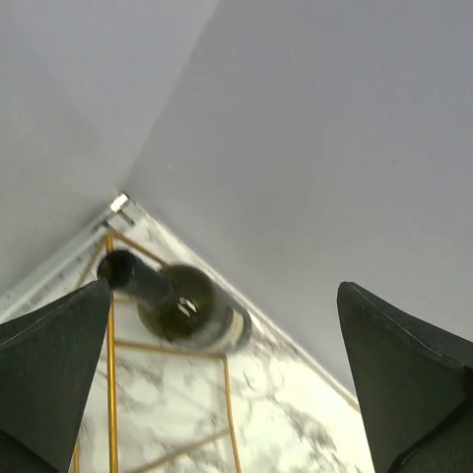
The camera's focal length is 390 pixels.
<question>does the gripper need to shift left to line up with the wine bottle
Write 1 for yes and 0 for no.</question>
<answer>1</answer>
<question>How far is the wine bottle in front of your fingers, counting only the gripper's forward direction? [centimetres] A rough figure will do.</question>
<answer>9 cm</answer>
